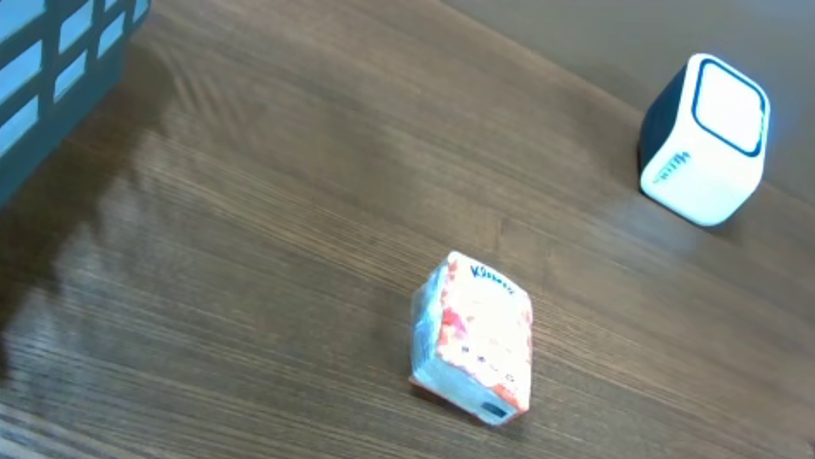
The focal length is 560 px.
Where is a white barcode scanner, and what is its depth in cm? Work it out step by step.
Position in the image: (705, 123)
Endpoints: (650, 108), (760, 172)
Size in the image = sqrt((760 - 650)^2 + (172 - 108)^2) = 127 px
Real size ≈ 11.2 cm
Depth = focal length * real size / size in the image = 560 * 11.2 / 127 = 49.4 cm
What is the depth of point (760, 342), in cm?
42.0
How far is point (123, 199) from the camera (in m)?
0.26
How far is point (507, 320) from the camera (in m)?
0.27
